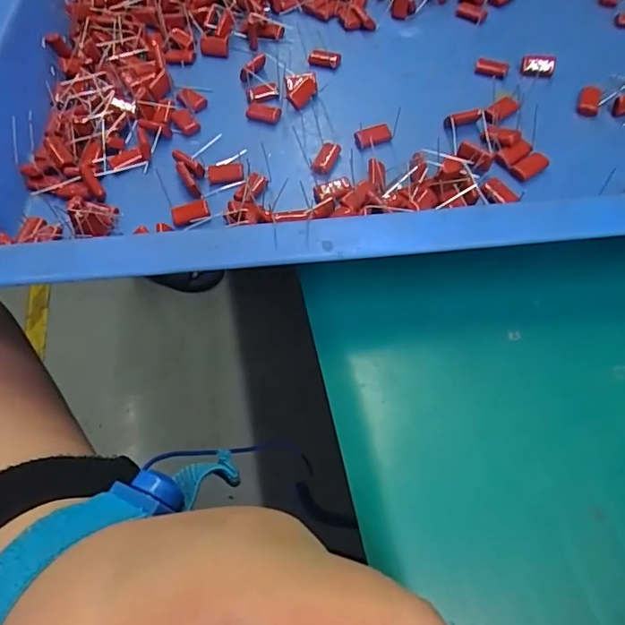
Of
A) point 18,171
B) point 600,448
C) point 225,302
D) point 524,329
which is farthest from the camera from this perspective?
point 225,302

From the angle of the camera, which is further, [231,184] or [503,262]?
[231,184]

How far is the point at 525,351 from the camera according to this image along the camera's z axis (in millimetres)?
189

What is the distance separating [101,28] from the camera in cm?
27.9

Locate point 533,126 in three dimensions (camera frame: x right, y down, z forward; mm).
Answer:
(101, -85, 233)

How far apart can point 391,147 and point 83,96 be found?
15.5 centimetres

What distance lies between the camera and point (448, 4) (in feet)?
0.961

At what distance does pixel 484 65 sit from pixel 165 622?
0.268 metres

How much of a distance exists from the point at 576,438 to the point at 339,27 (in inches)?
9.53

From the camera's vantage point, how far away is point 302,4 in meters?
0.297

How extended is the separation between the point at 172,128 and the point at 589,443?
0.223 metres

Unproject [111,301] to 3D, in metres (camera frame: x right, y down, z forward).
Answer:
(-0.458, -0.026, 1.165)

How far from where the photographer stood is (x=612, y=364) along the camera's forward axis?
0.182 m

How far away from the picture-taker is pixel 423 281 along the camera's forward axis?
0.200 metres

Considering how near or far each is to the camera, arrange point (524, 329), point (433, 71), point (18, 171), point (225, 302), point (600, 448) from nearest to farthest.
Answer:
point (600, 448) → point (524, 329) → point (18, 171) → point (433, 71) → point (225, 302)

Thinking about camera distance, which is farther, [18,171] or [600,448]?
[18,171]

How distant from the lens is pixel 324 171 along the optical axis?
0.234 m

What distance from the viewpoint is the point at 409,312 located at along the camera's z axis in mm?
199

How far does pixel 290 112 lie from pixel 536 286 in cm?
14.2

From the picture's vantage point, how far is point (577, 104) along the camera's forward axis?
24.3 centimetres

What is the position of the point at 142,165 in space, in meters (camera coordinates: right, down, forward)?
(-0.079, -0.069, 0.238)

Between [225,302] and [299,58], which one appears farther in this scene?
[225,302]

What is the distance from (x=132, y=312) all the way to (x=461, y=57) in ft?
3.403
